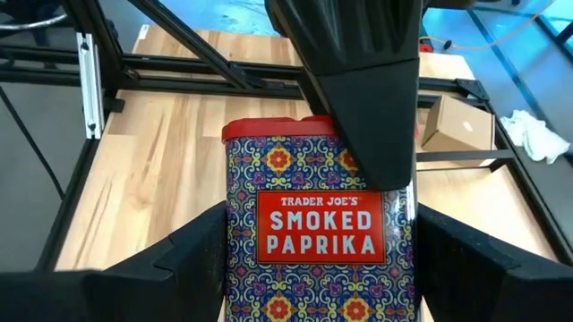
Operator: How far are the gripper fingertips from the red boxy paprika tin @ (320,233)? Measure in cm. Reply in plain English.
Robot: The gap between the jaw tips and the red boxy paprika tin is about 2.9 cm.
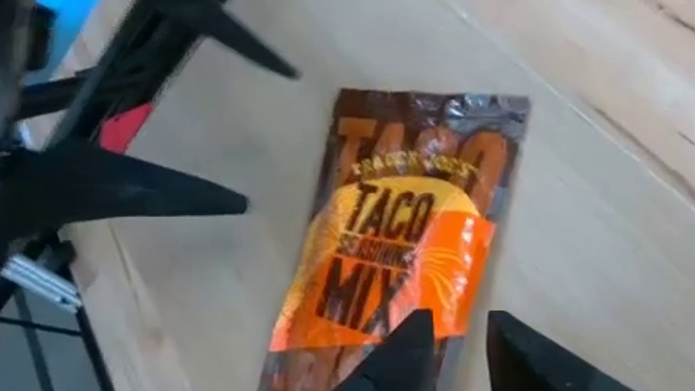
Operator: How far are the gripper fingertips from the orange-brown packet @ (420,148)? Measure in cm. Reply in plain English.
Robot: The gap between the jaw tips and the orange-brown packet is about 8.5 cm.
